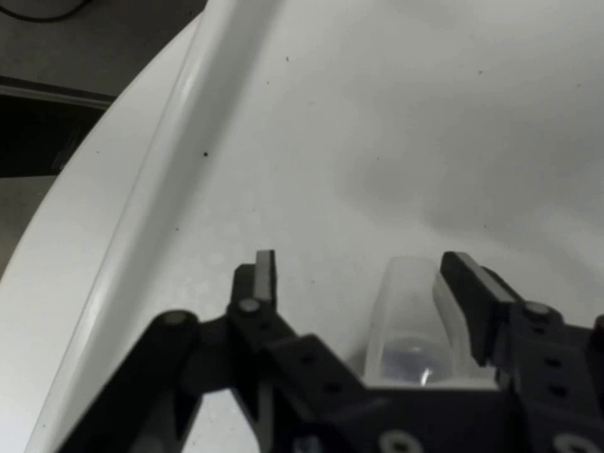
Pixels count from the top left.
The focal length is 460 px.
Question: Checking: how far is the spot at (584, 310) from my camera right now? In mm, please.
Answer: 198 millimetres, roughly.

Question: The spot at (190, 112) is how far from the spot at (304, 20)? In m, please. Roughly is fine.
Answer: That's roughly 0.06 metres.

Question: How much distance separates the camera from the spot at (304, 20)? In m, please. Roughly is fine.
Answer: Close to 0.20 metres.

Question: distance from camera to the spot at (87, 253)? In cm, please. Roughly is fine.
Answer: Estimated at 24 centimetres.

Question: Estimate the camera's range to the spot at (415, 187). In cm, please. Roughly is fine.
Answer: 20 centimetres.

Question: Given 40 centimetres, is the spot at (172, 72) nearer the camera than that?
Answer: Yes

